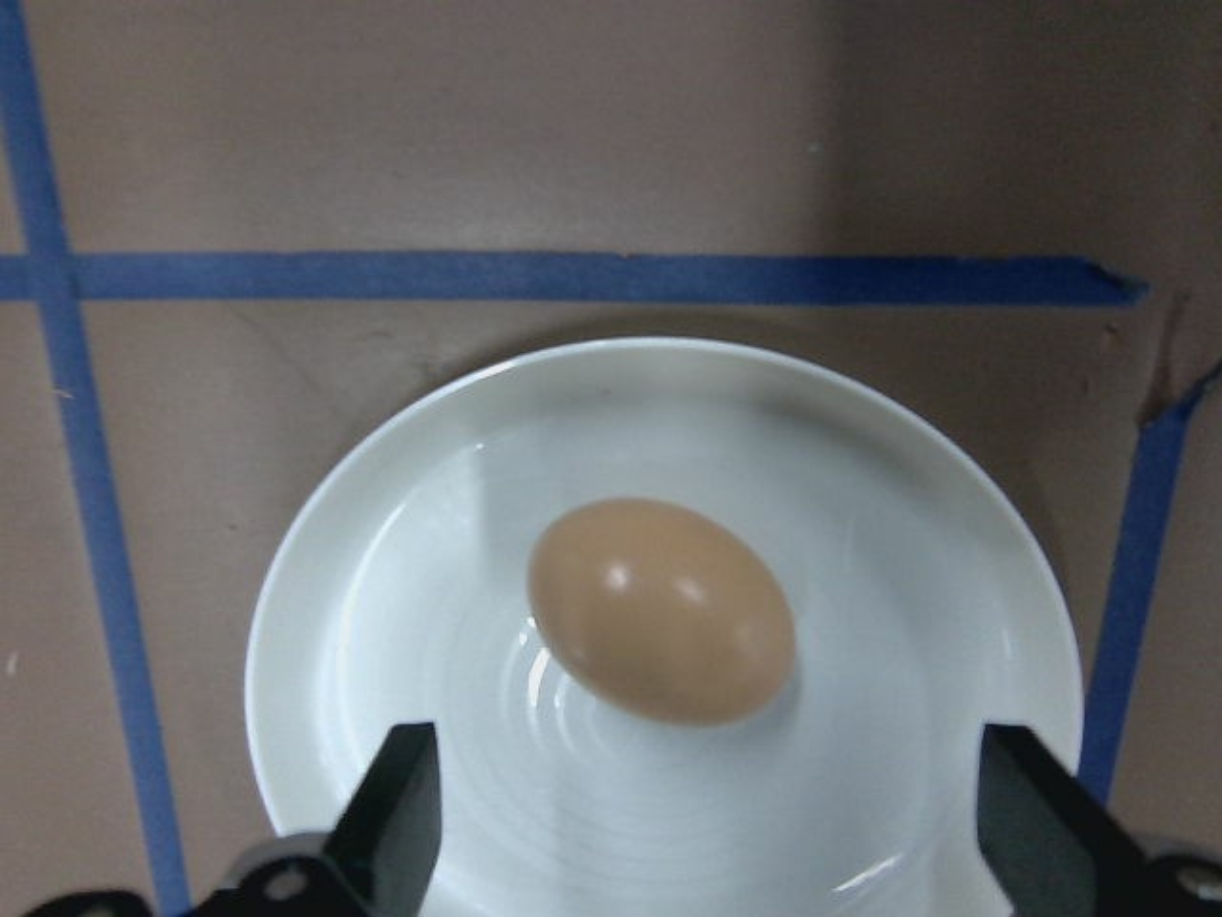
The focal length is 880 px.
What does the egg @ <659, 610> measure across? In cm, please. Approximately 6.3 cm
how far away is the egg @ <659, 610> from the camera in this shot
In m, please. Approximately 0.194 m
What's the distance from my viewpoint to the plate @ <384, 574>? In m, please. Approximately 0.201 m
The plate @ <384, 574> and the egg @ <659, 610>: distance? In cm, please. Approximately 6.3 cm
